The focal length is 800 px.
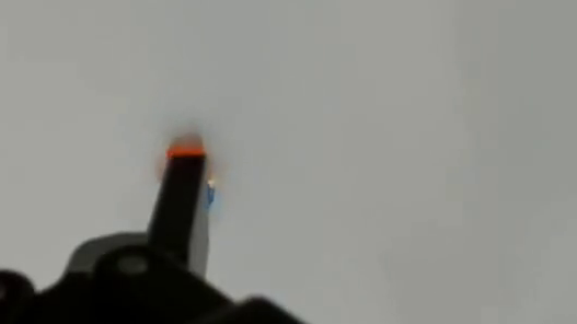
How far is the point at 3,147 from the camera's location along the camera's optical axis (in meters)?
0.34

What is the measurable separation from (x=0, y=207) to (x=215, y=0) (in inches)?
5.00

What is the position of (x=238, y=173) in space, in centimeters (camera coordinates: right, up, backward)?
(-2.2, -0.5, -35.0)

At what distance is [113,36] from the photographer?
339 mm

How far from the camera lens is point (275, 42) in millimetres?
345

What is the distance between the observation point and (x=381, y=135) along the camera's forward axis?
35.3 centimetres

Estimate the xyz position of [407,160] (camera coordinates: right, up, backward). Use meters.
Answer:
(0.052, 0.001, -0.356)

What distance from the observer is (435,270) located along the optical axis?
1.187ft

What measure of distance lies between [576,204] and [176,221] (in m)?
0.28

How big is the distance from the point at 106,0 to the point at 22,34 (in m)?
0.04

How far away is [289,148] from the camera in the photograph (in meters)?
0.35

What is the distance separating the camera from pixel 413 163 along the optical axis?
0.36 meters

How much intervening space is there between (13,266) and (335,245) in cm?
13.8

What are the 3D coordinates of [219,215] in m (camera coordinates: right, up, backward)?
(-0.030, -0.023, -0.351)

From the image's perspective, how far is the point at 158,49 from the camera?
34.1cm

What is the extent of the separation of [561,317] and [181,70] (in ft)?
0.66

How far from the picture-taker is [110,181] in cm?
34.5
